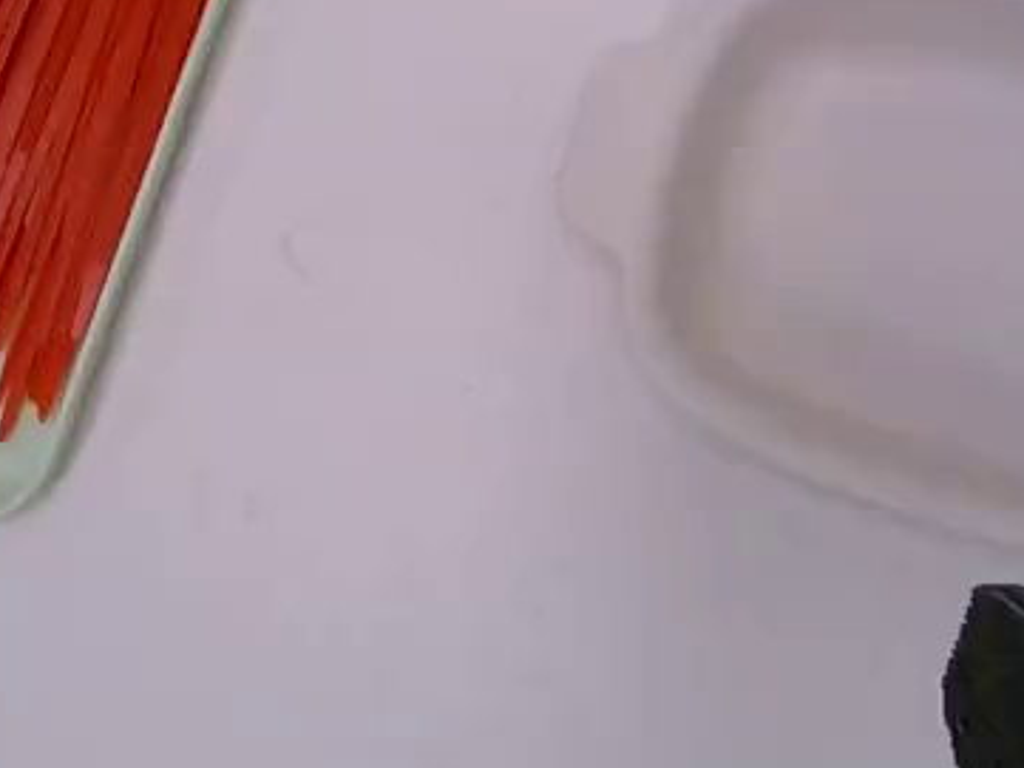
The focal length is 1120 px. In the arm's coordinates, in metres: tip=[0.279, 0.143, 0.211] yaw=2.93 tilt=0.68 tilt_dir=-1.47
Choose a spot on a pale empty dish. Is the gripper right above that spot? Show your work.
Pale empty dish: at (980, 208)
Spot straight below the gripper: (630, 522)
Error right in the image: about 0.104 m
Error up in the image: about 0.089 m
Image right, in the arm's axes = (cos(yaw), sin(yaw)) = (cos(2.93), sin(2.93)) = (-0.978, 0.210)
Image up, in the arm's axes = (-sin(yaw), cos(yaw)) = (-0.210, -0.978)
Move = error right * image right + error up * image up = 0.104 * (-0.978, 0.210) + 0.089 * (-0.210, -0.978) = (-0.120, -0.065) m
Goal = tip + move = (0.279, 0.143) + (-0.120, -0.065) = (0.159, 0.078) m
Length of the move = sqrt((-0.120)^2 + (-0.065)^2) = 0.136 m
Lined up (within 0.02 m)? 0.136 >= 0.02, so no
